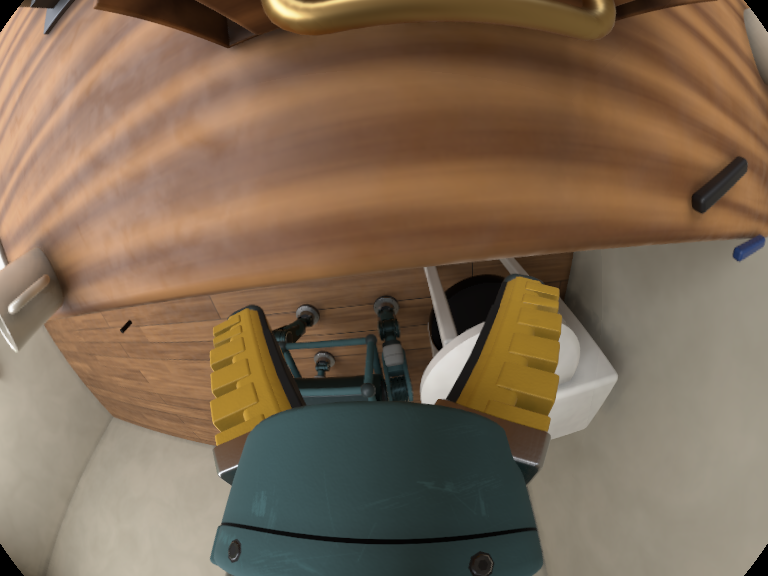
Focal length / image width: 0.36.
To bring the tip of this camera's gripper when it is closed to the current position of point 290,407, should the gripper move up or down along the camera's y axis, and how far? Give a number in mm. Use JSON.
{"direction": "down", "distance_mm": 17}

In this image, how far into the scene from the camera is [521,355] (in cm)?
6.8

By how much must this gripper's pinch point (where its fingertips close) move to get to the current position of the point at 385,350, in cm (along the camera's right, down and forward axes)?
(0.5, 15.8, 64.2)

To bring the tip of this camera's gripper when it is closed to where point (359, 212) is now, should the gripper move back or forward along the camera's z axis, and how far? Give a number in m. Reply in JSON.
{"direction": "forward", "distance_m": 0.021}

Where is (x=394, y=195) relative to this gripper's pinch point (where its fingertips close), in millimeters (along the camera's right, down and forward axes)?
(6, -62, 17)

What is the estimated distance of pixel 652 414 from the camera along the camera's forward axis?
478 mm

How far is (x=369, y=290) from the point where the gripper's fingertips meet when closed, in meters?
0.917

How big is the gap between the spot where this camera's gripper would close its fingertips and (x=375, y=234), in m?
0.052

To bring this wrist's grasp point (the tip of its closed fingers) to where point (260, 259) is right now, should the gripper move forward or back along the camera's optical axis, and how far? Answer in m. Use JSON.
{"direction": "forward", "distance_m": 0.035}

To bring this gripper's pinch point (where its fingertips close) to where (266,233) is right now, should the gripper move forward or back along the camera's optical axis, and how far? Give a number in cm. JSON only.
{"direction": "forward", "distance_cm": 2.7}

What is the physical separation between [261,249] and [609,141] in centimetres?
21.7

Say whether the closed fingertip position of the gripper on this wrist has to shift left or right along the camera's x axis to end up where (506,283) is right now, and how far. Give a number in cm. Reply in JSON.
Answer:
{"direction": "right", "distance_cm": 5.0}

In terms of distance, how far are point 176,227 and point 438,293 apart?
683 mm

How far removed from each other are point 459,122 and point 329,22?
84mm

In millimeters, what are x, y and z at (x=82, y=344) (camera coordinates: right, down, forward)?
(-2634, 494, 1353)

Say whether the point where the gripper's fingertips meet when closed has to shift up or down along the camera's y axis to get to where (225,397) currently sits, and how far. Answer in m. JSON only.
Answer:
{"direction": "down", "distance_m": 0.017}

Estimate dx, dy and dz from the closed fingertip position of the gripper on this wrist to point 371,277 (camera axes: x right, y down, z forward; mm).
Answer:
(-44, -53, 887)

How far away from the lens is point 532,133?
11.3cm

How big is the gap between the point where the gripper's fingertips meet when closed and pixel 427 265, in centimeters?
6.0

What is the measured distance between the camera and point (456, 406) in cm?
5.7
